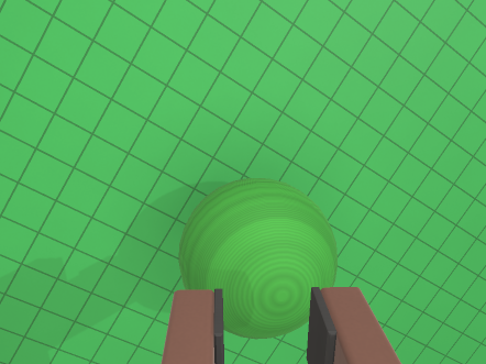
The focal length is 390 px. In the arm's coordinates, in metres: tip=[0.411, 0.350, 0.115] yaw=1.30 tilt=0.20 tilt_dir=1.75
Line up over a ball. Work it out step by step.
Ball: at (258, 254)
Spot straight below the gripper: (241, 274)
Gap right in the picture ≈ 0.006 m
Gap up in the picture ≈ 0.006 m
Picture right, in the arm's axes = (cos(yaw), sin(yaw)) = (cos(1.30), sin(1.30)) = (0.267, 0.964)
Picture up, in the arm's axes = (-sin(yaw), cos(yaw)) = (-0.964, 0.267)
Move = gap right · picture right + gap up · picture up = 0.006 · (0.267, 0.964) + 0.006 · (-0.964, 0.267) = (-0.004, 0.007) m
Goal = tip + move = (0.411, 0.350) + (-0.004, 0.007) = (0.407, 0.357) m
Distance to move = √((-0.004)² + 0.007²) = 0.008 m
Lined up to begin with (within 0.02 m)? 0.008 < 0.02, so yes
